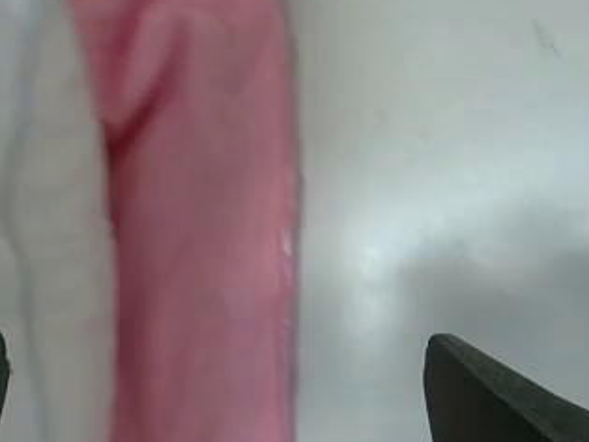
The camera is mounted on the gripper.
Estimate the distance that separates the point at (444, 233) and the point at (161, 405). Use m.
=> Just about 0.187 metres.
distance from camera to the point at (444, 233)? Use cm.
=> It's about 29.7 centimetres away.
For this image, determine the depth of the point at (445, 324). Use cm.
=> It's about 29.7 centimetres away.
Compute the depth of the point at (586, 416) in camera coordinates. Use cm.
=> 10.0 centimetres, roughly.
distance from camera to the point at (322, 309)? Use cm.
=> Depth: 33.2 centimetres.
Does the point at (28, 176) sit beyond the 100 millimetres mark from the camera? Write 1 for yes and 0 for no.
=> 1
